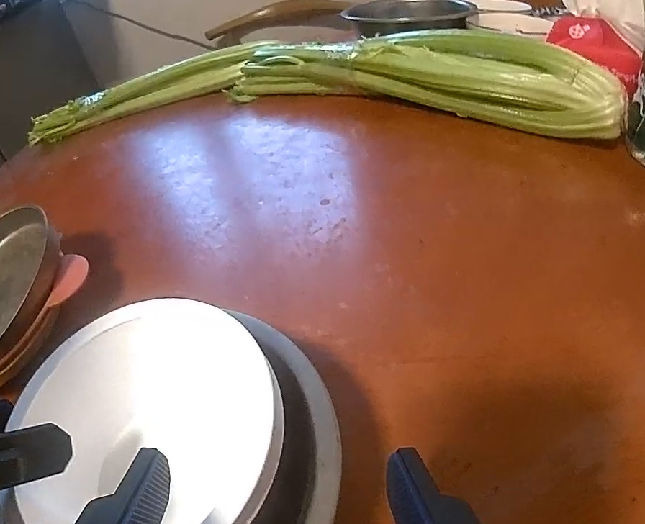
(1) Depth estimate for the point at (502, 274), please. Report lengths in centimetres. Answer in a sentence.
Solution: The point at (502, 274) has a depth from the camera of 22.6 cm.
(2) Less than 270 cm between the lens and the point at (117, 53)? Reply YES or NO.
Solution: YES
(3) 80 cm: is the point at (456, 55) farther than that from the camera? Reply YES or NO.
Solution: NO
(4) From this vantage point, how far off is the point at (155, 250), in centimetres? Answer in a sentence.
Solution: The distance from the camera to the point at (155, 250) comes out to 29.9 cm.
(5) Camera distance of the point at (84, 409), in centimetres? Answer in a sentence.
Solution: The camera sees the point at (84, 409) at a depth of 14.7 cm.
